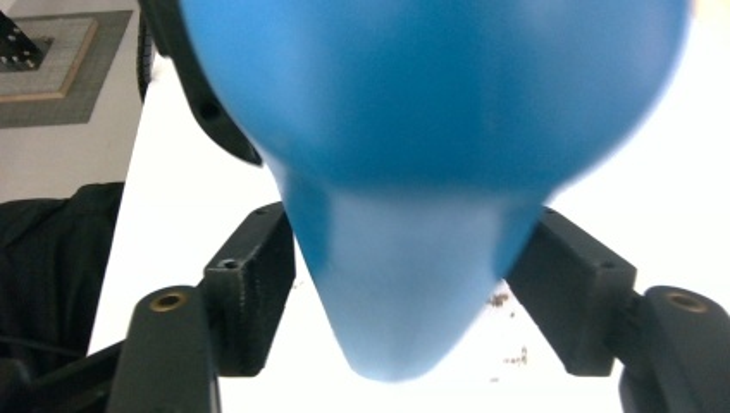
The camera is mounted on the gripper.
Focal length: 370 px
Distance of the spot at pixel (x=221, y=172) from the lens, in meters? The spot at pixel (x=221, y=172) sits about 0.271 m away.
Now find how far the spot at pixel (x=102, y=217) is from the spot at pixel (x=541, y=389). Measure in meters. Best guess: 0.384 m.
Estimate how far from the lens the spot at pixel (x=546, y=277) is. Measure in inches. Around 3.3 in.
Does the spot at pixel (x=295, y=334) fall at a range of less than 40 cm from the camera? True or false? True.
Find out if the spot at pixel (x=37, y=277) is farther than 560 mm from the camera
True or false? False.
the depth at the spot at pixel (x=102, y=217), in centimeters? Depth: 35.1 cm.
